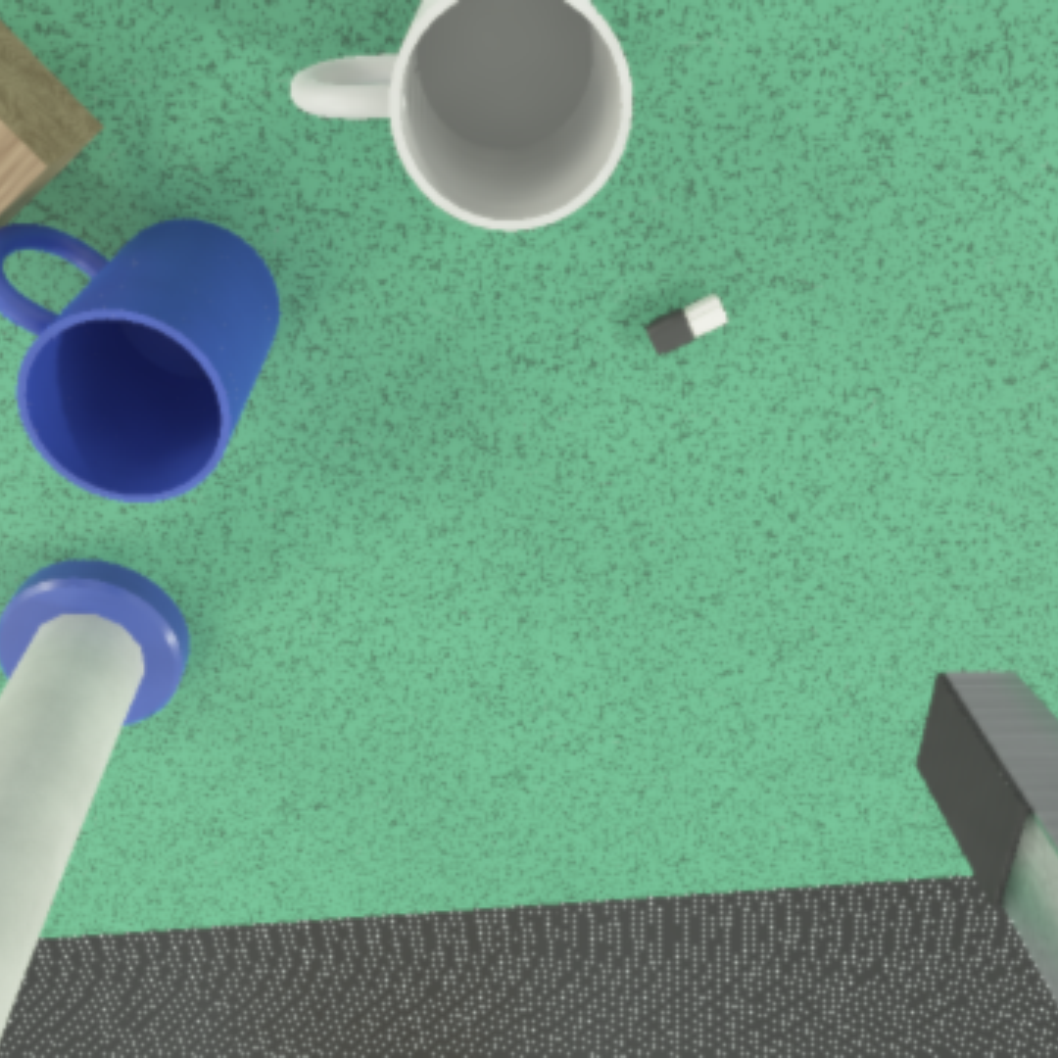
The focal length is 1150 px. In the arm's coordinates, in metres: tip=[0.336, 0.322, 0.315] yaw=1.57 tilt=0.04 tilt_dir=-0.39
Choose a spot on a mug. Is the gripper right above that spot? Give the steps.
Mug: pixel (492, 107)
Spot straight below the gripper: (476, 86)
Error right in the image ≈ 0.006 m
Error up in the image ≈ -0.008 m
Image right, in the arm's axes = (cos(yaw), sin(yaw)) = (cos(1.57), sin(1.57)) = (0.001, 1.000)
Image up, in the arm's axes = (-sin(yaw), cos(yaw)) = (-1.000, 0.001)
Move = error right × image right + error up × image up = 0.006 × (0.001, 1.000) + (-0.008) × (-1.000, 0.001) = (0.008, 0.006) m
Goal = tip + move = (0.336, 0.322) + (0.008, 0.006) = (0.344, 0.328) m
Distance to move = √(0.008² + 0.006²) = 0.010 m
Lined up (within 0.02 m)? 0.010 < 0.02, so yes
